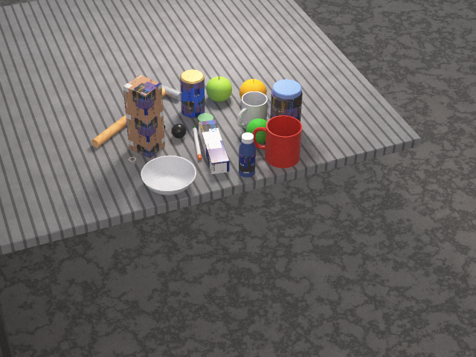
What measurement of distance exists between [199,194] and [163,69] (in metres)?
0.57

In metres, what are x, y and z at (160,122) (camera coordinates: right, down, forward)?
(-0.201, -0.145, 2.147)

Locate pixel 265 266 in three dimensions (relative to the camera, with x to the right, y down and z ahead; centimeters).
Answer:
(9.8, 31.9, 300.7)

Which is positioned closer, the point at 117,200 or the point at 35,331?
the point at 117,200

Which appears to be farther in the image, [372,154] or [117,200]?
[372,154]

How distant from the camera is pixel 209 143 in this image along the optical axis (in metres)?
2.16

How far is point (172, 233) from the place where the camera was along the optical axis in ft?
10.27

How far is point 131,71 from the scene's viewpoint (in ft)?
8.15

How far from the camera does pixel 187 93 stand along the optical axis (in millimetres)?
2251

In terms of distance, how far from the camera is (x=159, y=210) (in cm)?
204.6

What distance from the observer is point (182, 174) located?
2.11m

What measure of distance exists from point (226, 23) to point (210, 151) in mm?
713

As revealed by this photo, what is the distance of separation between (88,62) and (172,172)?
59.2 centimetres

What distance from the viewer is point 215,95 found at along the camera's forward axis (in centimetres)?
232.9

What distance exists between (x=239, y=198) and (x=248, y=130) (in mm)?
1112

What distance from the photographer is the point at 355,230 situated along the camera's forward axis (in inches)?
124.26

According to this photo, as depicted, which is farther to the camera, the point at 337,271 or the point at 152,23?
the point at 337,271
